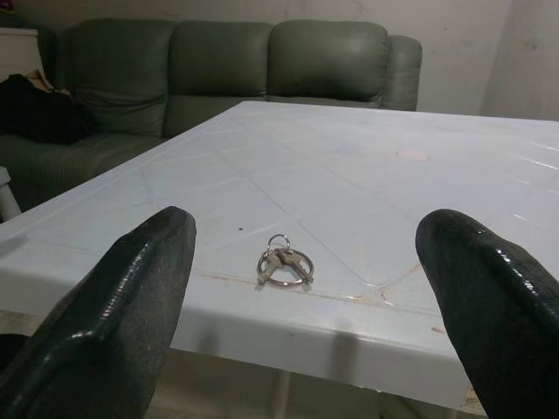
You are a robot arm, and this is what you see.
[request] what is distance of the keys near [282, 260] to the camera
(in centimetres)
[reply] 24.9 cm
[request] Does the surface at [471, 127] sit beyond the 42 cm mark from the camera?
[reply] Yes
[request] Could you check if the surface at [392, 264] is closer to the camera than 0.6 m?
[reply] Yes
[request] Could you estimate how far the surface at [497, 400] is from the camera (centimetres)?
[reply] 6.9 cm
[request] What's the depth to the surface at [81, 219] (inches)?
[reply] 11.8 in
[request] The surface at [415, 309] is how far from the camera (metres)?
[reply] 0.214 m
